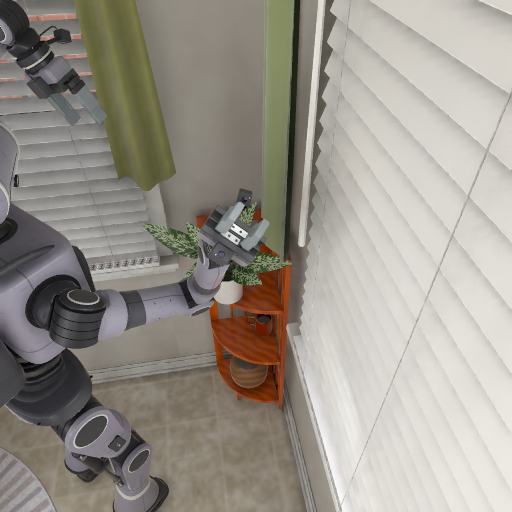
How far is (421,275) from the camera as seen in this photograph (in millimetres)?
455

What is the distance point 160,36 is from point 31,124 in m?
0.41

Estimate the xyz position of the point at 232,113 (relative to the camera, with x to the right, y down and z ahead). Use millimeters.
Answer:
(-70, -425, 1240)

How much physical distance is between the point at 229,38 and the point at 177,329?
48.88 inches

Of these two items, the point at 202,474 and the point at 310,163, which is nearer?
the point at 310,163

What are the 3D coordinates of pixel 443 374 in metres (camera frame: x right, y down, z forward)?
(0.201, 0.127, 0.447)

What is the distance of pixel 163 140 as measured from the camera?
1.13 meters

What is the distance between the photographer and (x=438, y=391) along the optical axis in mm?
450

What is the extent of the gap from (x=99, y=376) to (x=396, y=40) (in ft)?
6.53

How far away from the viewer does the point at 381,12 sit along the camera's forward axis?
49.0 centimetres

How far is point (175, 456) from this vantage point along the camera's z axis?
178.6 centimetres

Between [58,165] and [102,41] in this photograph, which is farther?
[58,165]

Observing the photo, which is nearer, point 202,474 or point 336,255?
point 336,255

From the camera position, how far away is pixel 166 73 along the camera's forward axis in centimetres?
113.2

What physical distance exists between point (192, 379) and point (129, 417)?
330 millimetres

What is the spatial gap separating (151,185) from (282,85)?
1.980 feet

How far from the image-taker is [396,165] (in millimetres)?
497

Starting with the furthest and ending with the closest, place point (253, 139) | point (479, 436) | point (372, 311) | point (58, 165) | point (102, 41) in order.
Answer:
point (253, 139) > point (58, 165) > point (102, 41) > point (372, 311) > point (479, 436)

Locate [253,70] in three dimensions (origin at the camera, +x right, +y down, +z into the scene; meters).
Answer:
(-0.007, -0.519, 1.165)

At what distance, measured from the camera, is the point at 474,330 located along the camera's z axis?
0.38 meters

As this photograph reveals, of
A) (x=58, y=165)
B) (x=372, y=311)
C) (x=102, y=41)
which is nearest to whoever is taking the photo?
(x=372, y=311)

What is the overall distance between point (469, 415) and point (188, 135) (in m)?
1.08

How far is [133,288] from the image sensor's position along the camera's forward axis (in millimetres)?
1669
